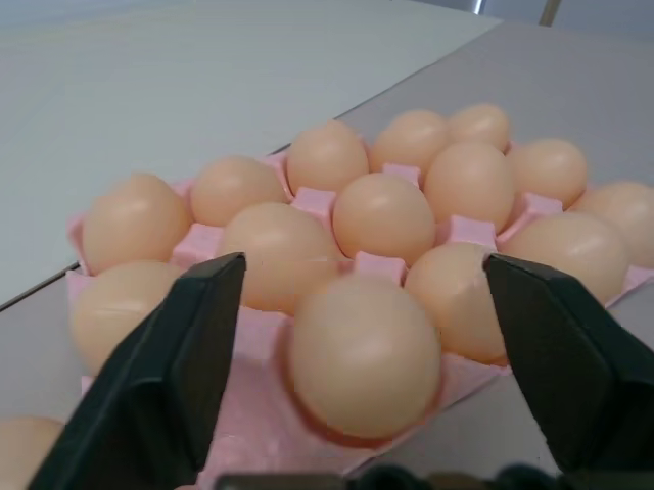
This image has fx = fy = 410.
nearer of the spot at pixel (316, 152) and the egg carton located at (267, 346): The egg carton located at (267, 346)
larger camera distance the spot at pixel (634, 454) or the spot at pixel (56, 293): The spot at pixel (56, 293)
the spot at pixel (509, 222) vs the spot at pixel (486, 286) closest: The spot at pixel (486, 286)
